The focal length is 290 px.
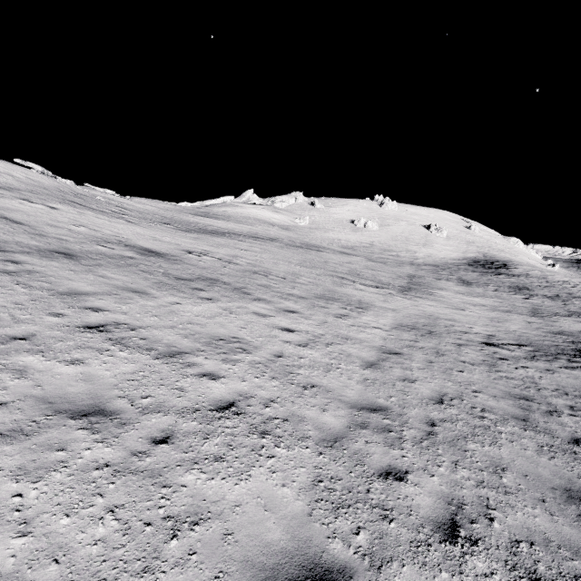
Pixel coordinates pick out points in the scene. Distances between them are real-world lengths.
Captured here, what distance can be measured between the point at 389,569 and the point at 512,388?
8716mm

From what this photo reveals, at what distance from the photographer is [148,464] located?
4.21 metres

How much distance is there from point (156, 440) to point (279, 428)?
215 centimetres

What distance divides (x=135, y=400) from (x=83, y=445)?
114cm

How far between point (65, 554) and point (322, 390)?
17.3ft

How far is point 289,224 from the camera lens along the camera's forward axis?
71.0 meters

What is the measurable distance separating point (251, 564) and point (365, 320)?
11.3 meters

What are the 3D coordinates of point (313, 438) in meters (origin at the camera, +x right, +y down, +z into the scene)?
(0.44, 2.83, 5.57)

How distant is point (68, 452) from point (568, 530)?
305 inches

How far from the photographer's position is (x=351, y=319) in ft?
43.9

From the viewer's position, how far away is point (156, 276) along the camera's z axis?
11.9 metres

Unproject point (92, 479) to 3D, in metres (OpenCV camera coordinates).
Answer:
(-2.59, 2.48, 3.80)

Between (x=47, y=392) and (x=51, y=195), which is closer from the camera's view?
(x=47, y=392)

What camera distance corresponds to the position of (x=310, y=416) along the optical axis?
6.18 metres

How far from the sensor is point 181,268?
1385 cm

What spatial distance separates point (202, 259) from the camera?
16.6m

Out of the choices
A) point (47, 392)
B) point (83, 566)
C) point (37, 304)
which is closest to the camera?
point (83, 566)

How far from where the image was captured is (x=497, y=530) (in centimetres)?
440

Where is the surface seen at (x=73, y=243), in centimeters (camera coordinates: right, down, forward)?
(-971, -209, 1297)

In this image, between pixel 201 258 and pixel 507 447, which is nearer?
pixel 507 447

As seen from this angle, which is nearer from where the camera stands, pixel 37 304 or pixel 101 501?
pixel 101 501

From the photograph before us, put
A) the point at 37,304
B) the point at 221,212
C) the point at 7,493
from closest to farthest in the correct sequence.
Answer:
the point at 7,493 < the point at 37,304 < the point at 221,212

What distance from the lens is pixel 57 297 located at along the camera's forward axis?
819 centimetres
